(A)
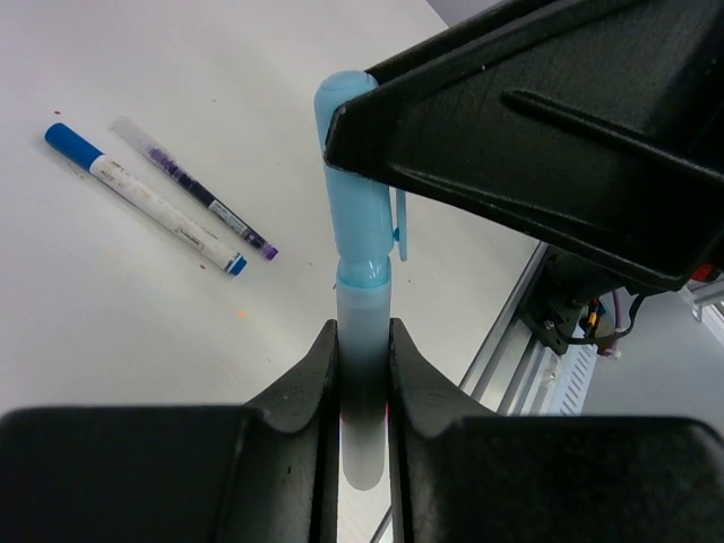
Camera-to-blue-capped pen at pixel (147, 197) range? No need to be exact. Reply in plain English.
Looks like 29 cm.

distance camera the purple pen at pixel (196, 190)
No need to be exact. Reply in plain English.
I'd estimate 31 cm.

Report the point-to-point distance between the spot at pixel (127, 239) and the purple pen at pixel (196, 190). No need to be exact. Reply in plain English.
Close to 6 cm.

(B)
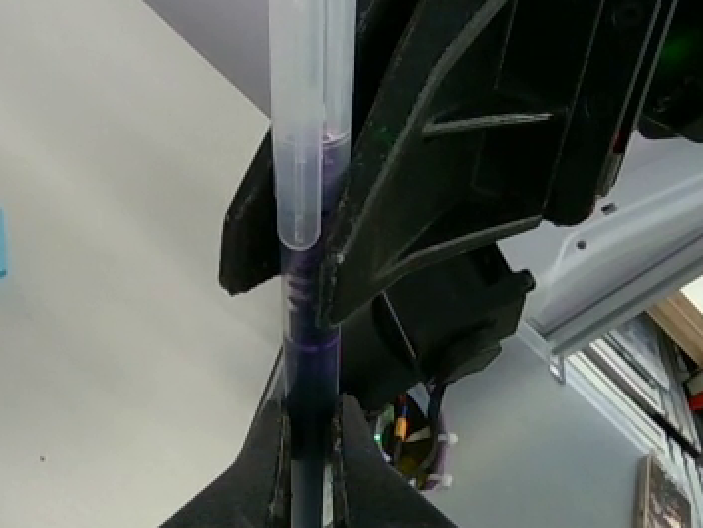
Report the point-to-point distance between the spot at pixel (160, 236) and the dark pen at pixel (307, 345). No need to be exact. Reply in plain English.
That's roughly 39 cm.

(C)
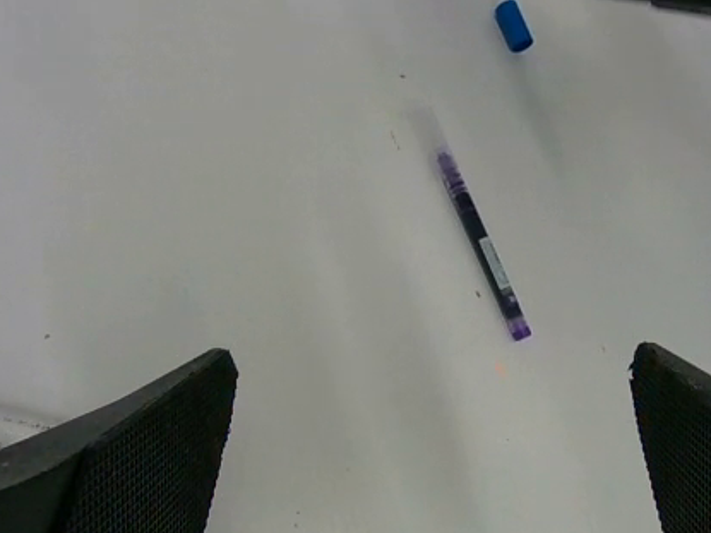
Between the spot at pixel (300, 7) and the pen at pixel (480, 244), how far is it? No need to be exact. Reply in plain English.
The distance is about 17 cm.

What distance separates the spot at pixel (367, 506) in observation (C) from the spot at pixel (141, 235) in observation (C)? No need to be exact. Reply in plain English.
Around 16 cm.

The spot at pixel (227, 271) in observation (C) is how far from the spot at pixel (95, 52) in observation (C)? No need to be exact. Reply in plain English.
Around 12 cm, point to point.

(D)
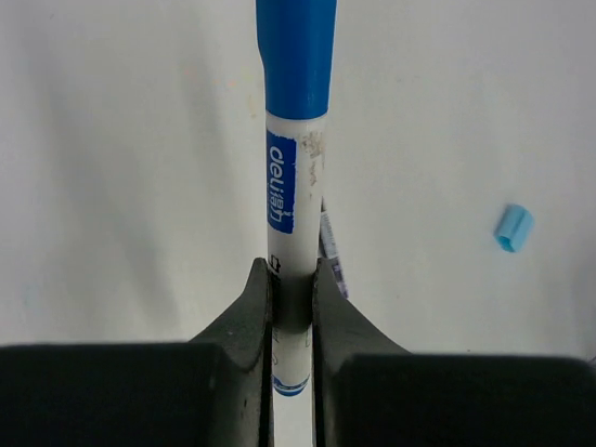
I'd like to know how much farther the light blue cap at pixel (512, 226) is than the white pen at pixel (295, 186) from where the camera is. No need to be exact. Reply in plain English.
26 cm.

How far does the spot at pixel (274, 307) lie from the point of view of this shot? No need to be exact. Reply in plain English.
Maybe 13 cm.

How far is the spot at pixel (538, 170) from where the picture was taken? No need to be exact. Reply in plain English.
The depth is 42 cm.

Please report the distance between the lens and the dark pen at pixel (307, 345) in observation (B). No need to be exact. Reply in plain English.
Somewhere near 13 cm.

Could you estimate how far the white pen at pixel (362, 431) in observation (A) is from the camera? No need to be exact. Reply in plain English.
It's 13 cm away.

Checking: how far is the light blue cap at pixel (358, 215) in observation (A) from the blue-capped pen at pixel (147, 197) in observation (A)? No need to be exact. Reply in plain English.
That's roughly 24 cm.

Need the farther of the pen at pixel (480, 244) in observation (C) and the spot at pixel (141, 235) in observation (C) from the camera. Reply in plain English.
I'd go with the pen at pixel (480, 244) in observation (C).

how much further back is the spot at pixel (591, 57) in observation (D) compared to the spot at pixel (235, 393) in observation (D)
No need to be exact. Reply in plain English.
Depth difference is 44 cm.

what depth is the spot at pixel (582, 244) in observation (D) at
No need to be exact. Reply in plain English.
Its depth is about 47 cm.

